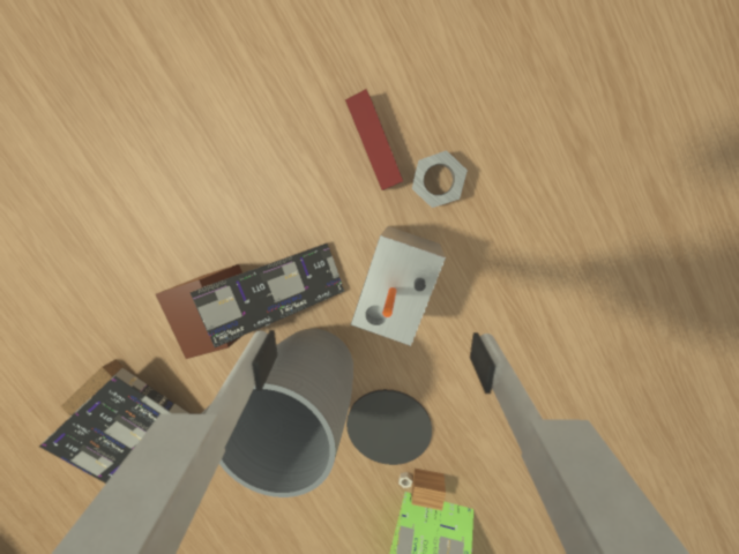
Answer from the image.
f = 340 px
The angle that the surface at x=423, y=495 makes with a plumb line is 90°.
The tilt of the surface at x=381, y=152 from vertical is 90°.
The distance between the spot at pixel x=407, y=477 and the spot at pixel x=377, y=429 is 62 millimetres.
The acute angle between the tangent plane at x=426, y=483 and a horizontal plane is 89°.
